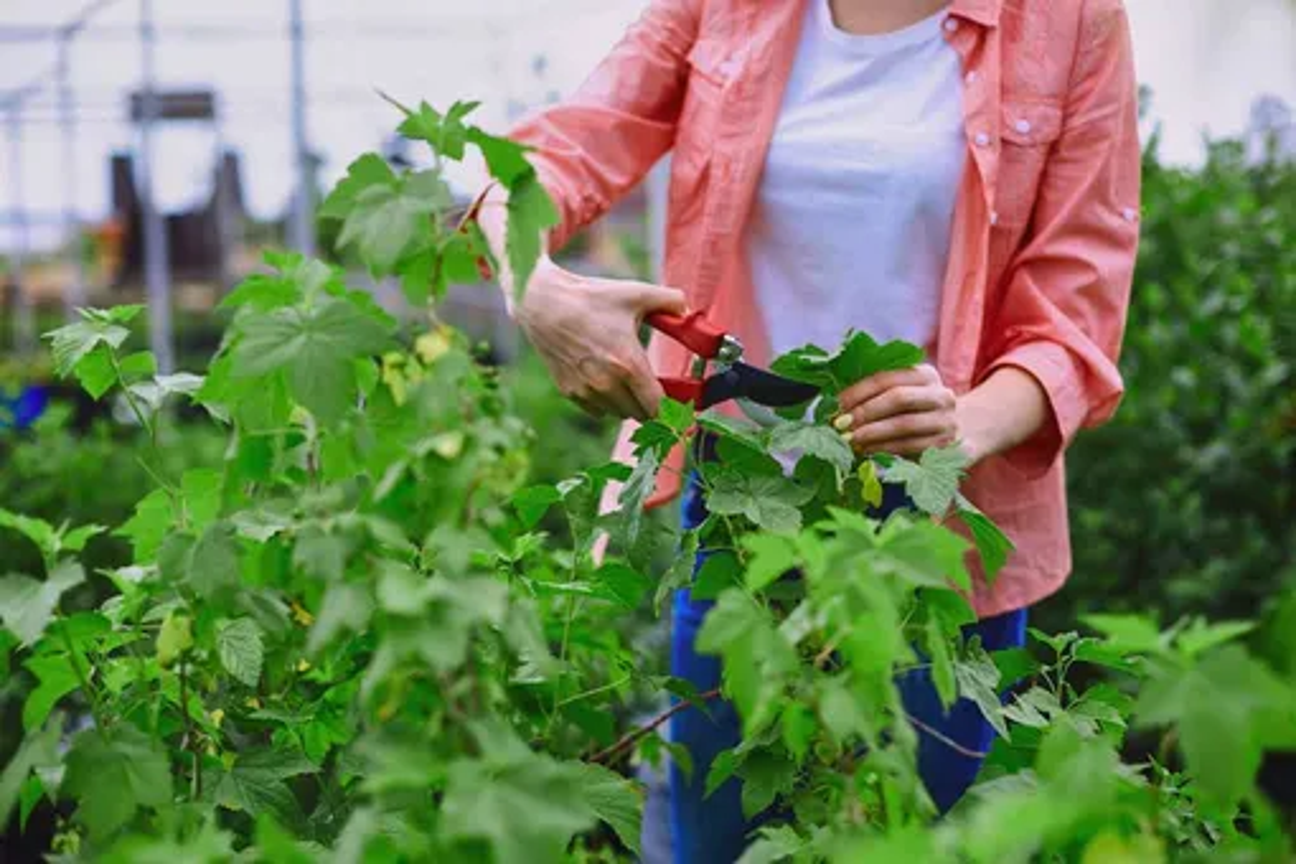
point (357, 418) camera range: 142.6 cm.
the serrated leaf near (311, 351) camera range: 140.2 cm.
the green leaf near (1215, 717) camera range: 125.3 cm.
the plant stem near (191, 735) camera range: 154.2 cm.
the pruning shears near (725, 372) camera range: 170.7 cm.
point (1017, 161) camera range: 182.5 cm.
